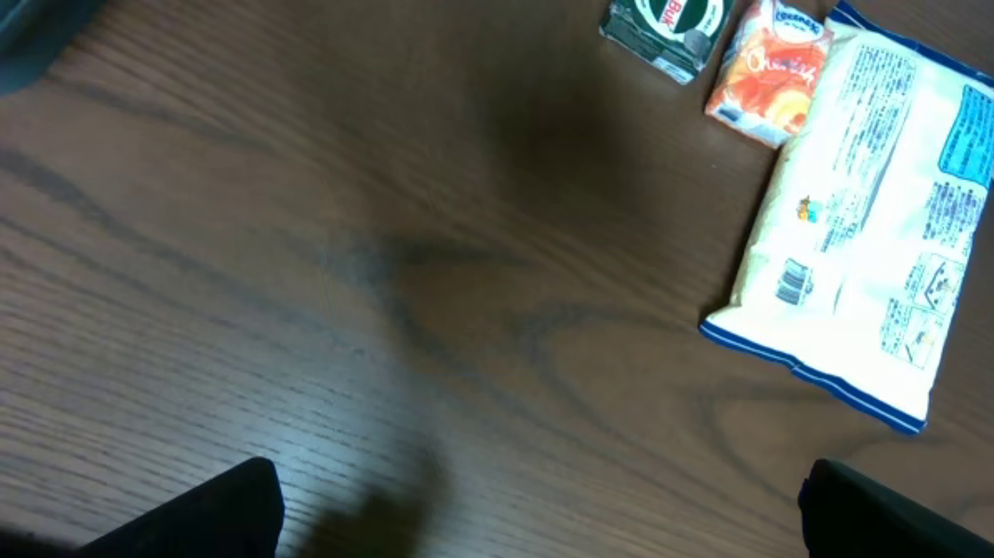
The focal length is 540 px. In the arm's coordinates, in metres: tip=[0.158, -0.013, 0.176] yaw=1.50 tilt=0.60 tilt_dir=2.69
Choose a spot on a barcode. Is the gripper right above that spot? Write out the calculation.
Barcode: at (796, 279)
Going straight down, the gripper lands at: (442, 399)
Error right in the image ~ 0.188 m
Error up in the image ~ 0.065 m
Image right, in the arm's axes = (cos(yaw), sin(yaw)) = (cos(1.50), sin(1.50)) = (0.071, 0.997)
Image up, in the arm's axes = (-sin(yaw), cos(yaw)) = (-0.997, 0.071)
Move = error right * image right + error up * image up = 0.188 * (0.071, 0.997) + 0.065 * (-0.997, 0.071) = (-0.051, 0.192) m
Goal = tip + move = (0.158, -0.013) + (-0.051, 0.192) = (0.107, 0.179) m
Length of the move = sqrt((-0.051)**2 + 0.192**2) = 0.199 m
Lined up (within 0.02 m)? 0.199 >= 0.02, so no
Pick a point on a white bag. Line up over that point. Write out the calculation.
White bag: at (874, 217)
Going straight down, the gripper lands at: (442, 399)
Error right in the image ~ 0.231 m
Error up in the image ~ 0.101 m
Image right, in the arm's axes = (cos(yaw), sin(yaw)) = (cos(1.50), sin(1.50)) = (0.071, 0.997)
Image up, in the arm's axes = (-sin(yaw), cos(yaw)) = (-0.997, 0.071)
Move = error right * image right + error up * image up = 0.231 * (0.071, 0.997) + 0.101 * (-0.997, 0.071) = (-0.084, 0.237) m
Goal = tip + move = (0.158, -0.013) + (-0.084, 0.237) = (0.074, 0.224) m
Length of the move = sqrt((-0.084)**2 + 0.237**2) = 0.251 m
Lined up before the move (within 0.02 m)? 0.251 >= 0.02, so no
